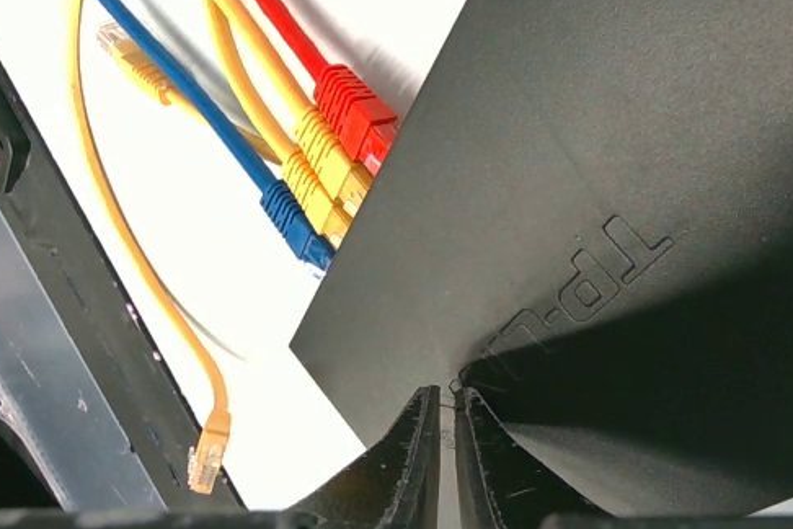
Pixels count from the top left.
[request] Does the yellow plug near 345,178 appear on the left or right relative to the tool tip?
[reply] Should be left.
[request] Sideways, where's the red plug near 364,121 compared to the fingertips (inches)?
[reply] 0.8 inches to the left to line up with the red plug near 364,121.
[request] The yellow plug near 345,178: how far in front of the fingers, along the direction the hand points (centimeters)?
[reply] 6.0 centimeters in the pointing direction.
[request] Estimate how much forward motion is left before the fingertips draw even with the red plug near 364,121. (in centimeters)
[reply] Something like 6.3 centimeters.
